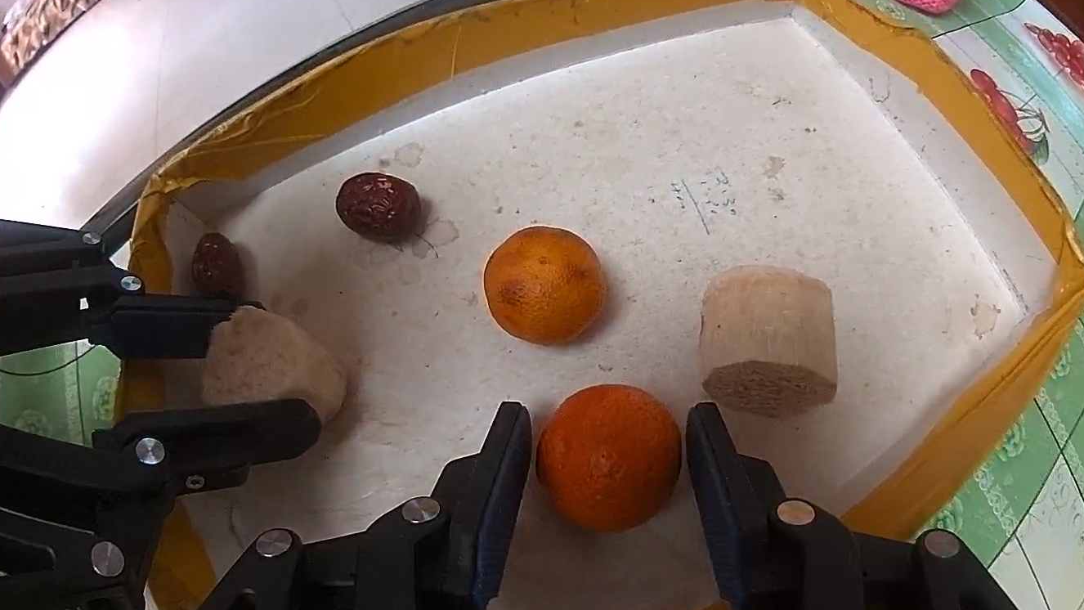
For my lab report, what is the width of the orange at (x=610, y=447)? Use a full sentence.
Edge to edge, the orange at (x=610, y=447) spans 3.2 cm.
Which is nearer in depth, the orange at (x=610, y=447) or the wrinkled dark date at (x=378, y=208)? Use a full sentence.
Between the orange at (x=610, y=447) and the wrinkled dark date at (x=378, y=208), the one closer to the camera is the orange.
